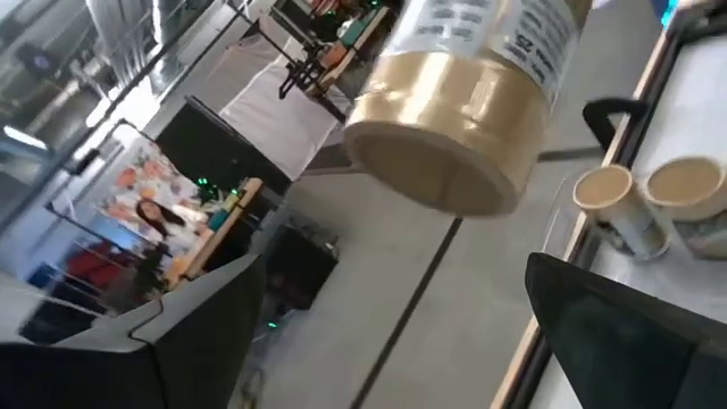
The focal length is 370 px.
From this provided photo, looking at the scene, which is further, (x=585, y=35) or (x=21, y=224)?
(x=21, y=224)

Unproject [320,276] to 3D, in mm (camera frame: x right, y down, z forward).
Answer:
(-383, 586, 3144)

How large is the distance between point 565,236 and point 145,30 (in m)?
5.450

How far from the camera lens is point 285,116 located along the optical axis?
4.618 meters

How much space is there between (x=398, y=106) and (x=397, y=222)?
2.674m

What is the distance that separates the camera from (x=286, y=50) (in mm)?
4168

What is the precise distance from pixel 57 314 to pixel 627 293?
15.940 feet

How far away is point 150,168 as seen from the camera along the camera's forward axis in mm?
3956

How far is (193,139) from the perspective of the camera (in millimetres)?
4017

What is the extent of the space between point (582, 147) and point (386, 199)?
1.581 metres

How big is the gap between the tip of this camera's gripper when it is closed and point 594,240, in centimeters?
47.3

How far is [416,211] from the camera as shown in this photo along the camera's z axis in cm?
263.2

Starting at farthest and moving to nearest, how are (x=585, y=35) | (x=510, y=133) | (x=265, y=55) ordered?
(x=265, y=55), (x=585, y=35), (x=510, y=133)

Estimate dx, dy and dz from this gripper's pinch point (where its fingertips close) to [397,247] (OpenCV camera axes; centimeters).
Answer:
(20.6, 25.2, 244.2)

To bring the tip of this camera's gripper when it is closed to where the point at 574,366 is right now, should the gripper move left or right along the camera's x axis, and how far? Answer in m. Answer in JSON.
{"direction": "right", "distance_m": 0.038}

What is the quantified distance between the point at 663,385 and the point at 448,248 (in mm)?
2128

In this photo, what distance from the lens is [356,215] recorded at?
336.7cm

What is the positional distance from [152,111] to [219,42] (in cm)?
122.0

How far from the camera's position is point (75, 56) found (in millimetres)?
4145

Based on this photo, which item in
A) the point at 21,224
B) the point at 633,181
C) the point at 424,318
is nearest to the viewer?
the point at 633,181

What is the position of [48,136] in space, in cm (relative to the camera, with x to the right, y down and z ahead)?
(-361.7, -80.8, 414.6)

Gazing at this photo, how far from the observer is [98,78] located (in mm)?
4282

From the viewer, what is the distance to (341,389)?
2.075 m

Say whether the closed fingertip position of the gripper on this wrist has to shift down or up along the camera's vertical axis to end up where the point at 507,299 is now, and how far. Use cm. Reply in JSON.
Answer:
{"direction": "down", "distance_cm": 38.5}

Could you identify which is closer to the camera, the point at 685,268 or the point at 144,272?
the point at 685,268

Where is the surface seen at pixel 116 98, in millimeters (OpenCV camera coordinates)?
(-3006, -1321, 4393)

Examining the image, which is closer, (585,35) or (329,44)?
(585,35)
